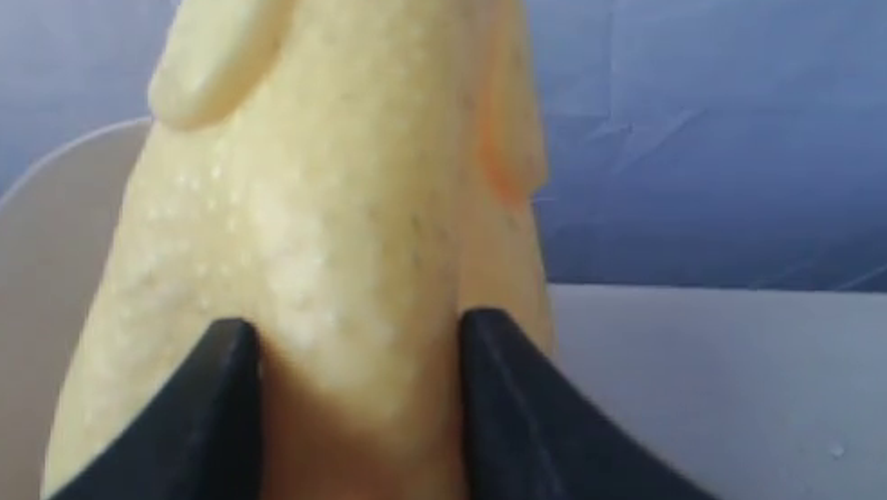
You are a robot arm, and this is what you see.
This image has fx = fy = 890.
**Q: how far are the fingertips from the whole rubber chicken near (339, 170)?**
Roughly 31 mm.

